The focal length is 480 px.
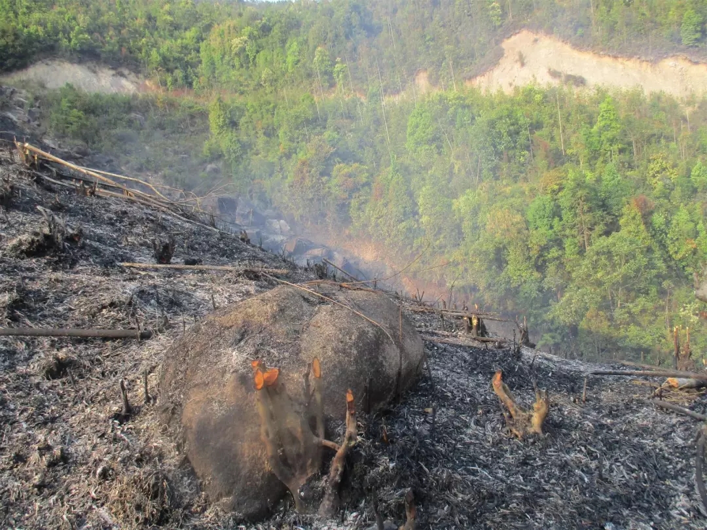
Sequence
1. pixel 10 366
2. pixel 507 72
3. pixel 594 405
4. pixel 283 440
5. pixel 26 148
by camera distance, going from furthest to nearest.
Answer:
pixel 507 72 > pixel 26 148 > pixel 594 405 > pixel 10 366 > pixel 283 440

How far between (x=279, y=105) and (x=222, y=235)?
3689 cm

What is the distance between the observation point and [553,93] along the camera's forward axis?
1236 inches

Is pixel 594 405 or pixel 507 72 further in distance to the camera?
pixel 507 72

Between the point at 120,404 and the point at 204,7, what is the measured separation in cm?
4996

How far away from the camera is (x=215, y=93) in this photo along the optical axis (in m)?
41.1

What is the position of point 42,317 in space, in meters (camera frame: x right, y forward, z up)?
(-2.42, 3.75, -0.40)

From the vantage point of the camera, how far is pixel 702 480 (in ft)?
9.50

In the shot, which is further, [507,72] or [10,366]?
[507,72]

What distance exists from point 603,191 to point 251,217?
65.7ft

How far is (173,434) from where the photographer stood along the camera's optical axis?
258 cm

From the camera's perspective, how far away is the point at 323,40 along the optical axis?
153 ft

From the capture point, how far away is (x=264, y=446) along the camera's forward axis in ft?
7.71

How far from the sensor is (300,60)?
45.4 m

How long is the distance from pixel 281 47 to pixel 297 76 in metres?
3.60

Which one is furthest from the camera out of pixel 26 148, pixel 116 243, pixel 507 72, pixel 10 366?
pixel 507 72

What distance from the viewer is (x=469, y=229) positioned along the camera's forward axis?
28906 millimetres

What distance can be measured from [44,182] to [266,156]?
32233 mm

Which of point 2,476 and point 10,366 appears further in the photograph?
point 10,366

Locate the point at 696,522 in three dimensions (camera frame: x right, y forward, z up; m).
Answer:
(1.82, 2.57, -1.37)

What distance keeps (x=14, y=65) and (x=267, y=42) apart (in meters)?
24.9

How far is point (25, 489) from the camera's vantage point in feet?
7.41

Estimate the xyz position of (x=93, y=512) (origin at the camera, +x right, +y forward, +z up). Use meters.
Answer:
(-1.17, 2.18, -1.12)
